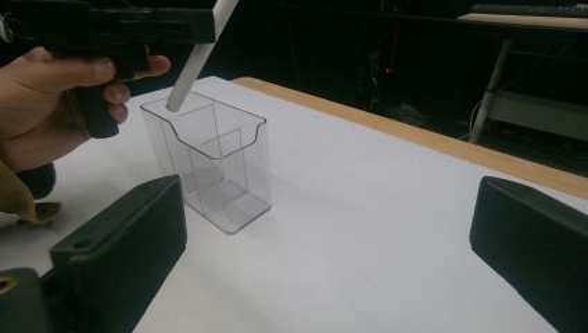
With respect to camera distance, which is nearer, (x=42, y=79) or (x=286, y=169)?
(x=42, y=79)

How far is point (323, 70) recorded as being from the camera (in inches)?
63.67

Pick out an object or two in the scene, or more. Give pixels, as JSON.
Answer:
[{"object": "clear box", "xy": [214, 163]}]

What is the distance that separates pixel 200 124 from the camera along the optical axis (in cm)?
31.8

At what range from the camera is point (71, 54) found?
0.726 feet

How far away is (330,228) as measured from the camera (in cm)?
29.8

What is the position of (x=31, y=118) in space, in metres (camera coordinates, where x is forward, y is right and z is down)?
(0.228, -0.200, -0.037)

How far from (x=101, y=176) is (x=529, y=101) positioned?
1787mm

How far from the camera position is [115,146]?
1.450ft

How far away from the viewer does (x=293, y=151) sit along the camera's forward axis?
0.43m

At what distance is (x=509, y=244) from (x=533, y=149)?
2.19 metres

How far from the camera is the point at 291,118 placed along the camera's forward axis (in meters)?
0.52

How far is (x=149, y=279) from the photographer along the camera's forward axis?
72 mm

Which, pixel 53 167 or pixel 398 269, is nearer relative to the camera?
pixel 398 269

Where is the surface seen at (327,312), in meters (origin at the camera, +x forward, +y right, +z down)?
(0.223, 0.026, 0.108)

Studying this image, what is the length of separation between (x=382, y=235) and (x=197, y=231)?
0.587 ft

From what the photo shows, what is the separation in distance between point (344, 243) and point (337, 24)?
56.75 inches

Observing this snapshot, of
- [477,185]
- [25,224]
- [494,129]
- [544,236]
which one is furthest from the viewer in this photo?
[494,129]
